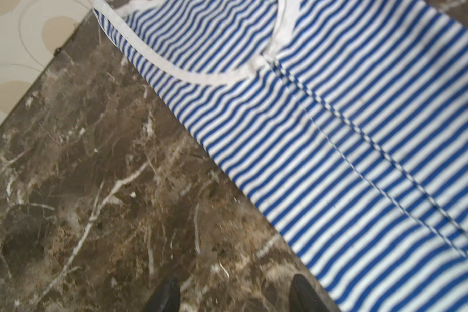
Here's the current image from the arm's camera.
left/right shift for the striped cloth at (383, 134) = 12 cm to the right
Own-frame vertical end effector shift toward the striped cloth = Up
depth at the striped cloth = 18 cm
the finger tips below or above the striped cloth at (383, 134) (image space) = Below
